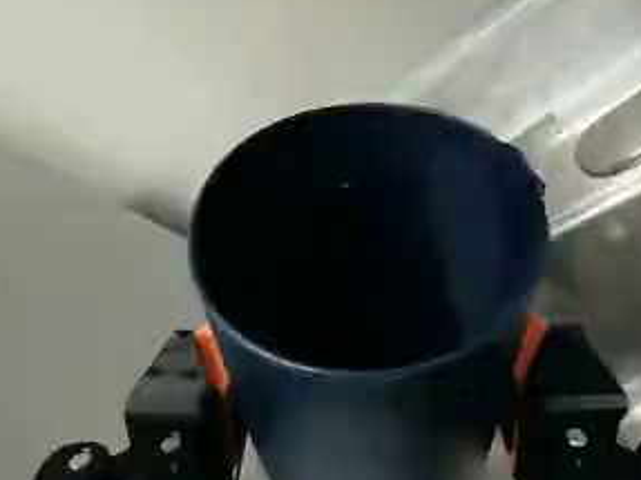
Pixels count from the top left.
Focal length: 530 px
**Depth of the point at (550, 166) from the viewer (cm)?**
The depth is 40.2 cm.

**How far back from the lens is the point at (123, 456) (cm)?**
The depth is 13.4 cm.

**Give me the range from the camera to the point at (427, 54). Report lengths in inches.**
Roughly 17.3 in.

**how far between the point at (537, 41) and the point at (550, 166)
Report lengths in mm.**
Around 98 mm.

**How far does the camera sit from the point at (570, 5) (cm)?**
Close to 37.0 cm.

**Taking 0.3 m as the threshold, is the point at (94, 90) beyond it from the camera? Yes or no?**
Yes

